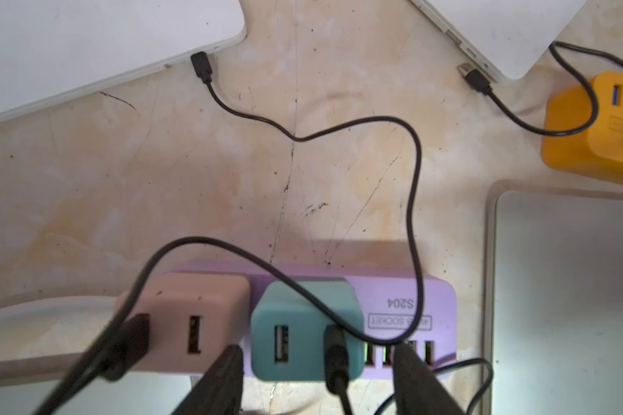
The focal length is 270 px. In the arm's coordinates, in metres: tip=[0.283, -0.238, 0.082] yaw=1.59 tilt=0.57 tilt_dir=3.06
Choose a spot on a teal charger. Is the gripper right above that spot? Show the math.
Teal charger: at (268, 309)
Going straight down, the gripper lands at: (314, 359)
Offset right in the image ≈ -0.017 m
Offset up in the image ≈ 0.016 m
Image right, in the arm's axes = (cos(yaw), sin(yaw)) = (cos(1.59), sin(1.59)) = (-0.019, 1.000)
Image up, in the arm's axes = (-sin(yaw), cos(yaw)) = (-1.000, -0.019)
Move = offset right · image right + offset up · image up = -0.017 · (-0.019, 1.000) + 0.016 · (-1.000, -0.019) = (-0.016, -0.017) m
New position = tip + move = (0.283, -0.238) + (-0.016, -0.017) = (0.267, -0.255) m
Distance to move = √((-0.016)² + (-0.017)²) = 0.023 m
Lined up (within 0.02 m)? 0.023 ≥ 0.02, so no
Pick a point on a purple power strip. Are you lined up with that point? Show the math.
Purple power strip: at (406, 298)
Going straight down, the gripper lands at: (314, 359)
Offset right in the image ≈ 0.050 m
Offset up in the image ≈ 0.010 m
Image right, in the arm's axes = (cos(yaw), sin(yaw)) = (cos(1.59), sin(1.59)) = (-0.019, 1.000)
Image up, in the arm's axes = (-sin(yaw), cos(yaw)) = (-1.000, -0.019)
Move = offset right · image right + offset up · image up = 0.050 · (-0.019, 1.000) + 0.010 · (-1.000, -0.019) = (-0.011, 0.050) m
New position = tip + move = (0.283, -0.238) + (-0.011, 0.050) = (0.272, -0.188) m
Distance to move = √((-0.011)² + 0.050²) = 0.051 m
Lined up (within 0.02 m)? 0.051 ≥ 0.02, so no
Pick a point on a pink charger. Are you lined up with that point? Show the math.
Pink charger: at (193, 298)
Going straight down, the gripper lands at: (314, 359)
Offset right in the image ≈ -0.043 m
Offset up in the image ≈ 0.021 m
Image right, in the arm's axes = (cos(yaw), sin(yaw)) = (cos(1.59), sin(1.59)) = (-0.019, 1.000)
Image up, in the arm's axes = (-sin(yaw), cos(yaw)) = (-1.000, -0.019)
Move = offset right · image right + offset up · image up = -0.043 · (-0.019, 1.000) + 0.021 · (-1.000, -0.019) = (-0.020, -0.043) m
New position = tip + move = (0.283, -0.238) + (-0.020, -0.043) = (0.263, -0.281) m
Distance to move = √((-0.020)² + (-0.043)²) = 0.047 m
Lined up (within 0.02 m)? 0.047 ≥ 0.02, so no
